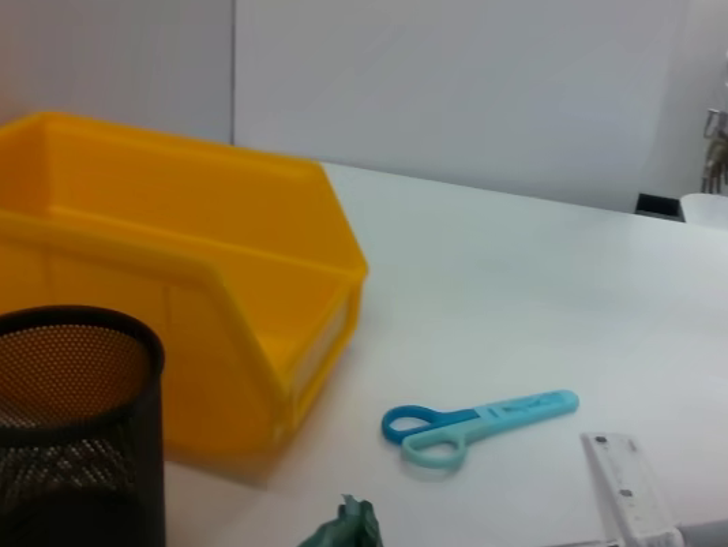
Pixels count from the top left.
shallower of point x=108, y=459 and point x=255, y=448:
Point x=108, y=459
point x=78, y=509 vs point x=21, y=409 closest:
Point x=78, y=509
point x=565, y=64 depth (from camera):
737 millimetres
